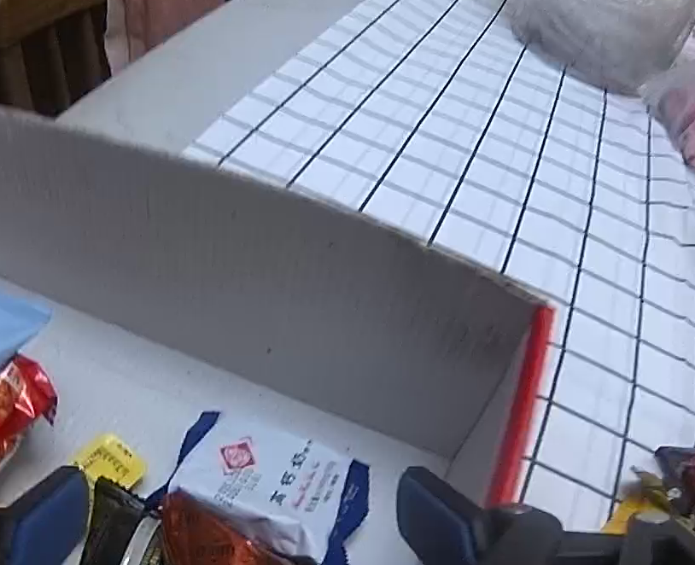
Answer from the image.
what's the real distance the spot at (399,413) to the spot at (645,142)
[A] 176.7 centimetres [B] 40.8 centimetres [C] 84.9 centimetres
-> [B] 40.8 centimetres
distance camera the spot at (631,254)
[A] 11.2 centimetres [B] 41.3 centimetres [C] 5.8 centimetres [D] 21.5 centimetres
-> [B] 41.3 centimetres
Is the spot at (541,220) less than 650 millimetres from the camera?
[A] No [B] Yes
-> [B] Yes
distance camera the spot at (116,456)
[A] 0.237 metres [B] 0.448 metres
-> [A] 0.237 metres
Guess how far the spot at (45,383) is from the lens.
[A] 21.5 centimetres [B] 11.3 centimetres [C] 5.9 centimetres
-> [A] 21.5 centimetres
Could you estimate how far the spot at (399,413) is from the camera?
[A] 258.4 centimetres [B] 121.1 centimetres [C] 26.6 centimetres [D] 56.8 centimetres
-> [C] 26.6 centimetres
